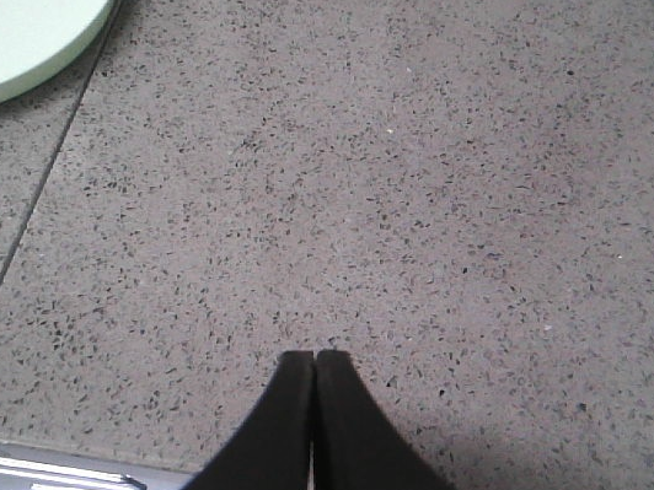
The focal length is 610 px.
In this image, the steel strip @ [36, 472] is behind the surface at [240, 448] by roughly 14 centimetres.
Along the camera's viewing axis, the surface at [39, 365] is 23 centimetres out.
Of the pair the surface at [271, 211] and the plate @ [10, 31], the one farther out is the plate @ [10, 31].
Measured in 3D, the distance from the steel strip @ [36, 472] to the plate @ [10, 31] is 21 centimetres.
